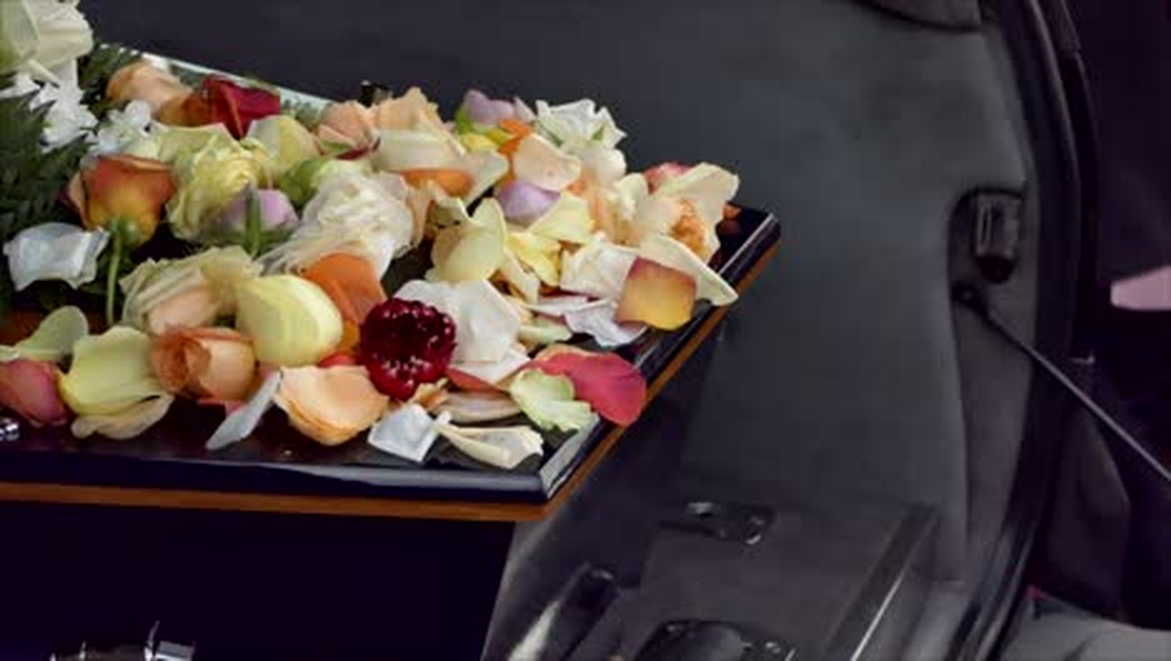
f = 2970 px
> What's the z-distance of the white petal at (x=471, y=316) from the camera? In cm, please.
I'd say 161cm.
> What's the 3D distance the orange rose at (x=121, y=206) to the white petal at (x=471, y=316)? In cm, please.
Estimated: 20cm.
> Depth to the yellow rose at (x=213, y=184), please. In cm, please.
Estimated at 163cm.
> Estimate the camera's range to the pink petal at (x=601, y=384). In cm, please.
About 160cm.
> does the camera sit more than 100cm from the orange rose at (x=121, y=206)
yes
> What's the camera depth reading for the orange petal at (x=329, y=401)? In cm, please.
The depth is 152cm.
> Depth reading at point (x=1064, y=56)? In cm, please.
Roughly 217cm from the viewpoint.
